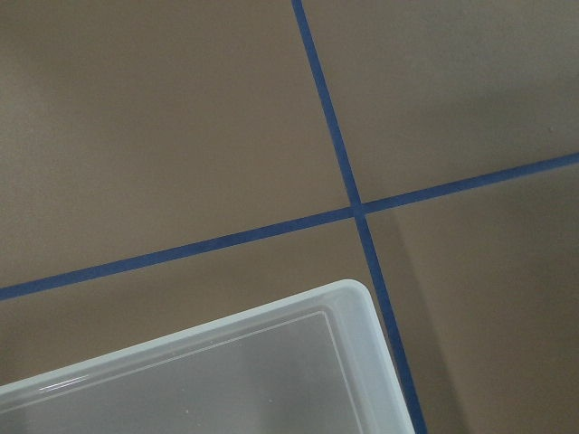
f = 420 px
the spot at pixel 287,341 z-depth: 13.8 inches
depth reading for the spot at pixel 429,278: 14.5 inches
spatial distance the spot at pixel 486,245 to the spot at pixel 560,94: 7.0 inches
lens-to-spot at pixel 431,196 distance: 15.2 inches
lens-to-spot at pixel 486,245 distance: 14.9 inches
the spot at pixel 531,164 depth estimate: 15.7 inches
the spot at pixel 252,179 observed depth: 14.9 inches
range to the spot at pixel 560,94: 16.4 inches
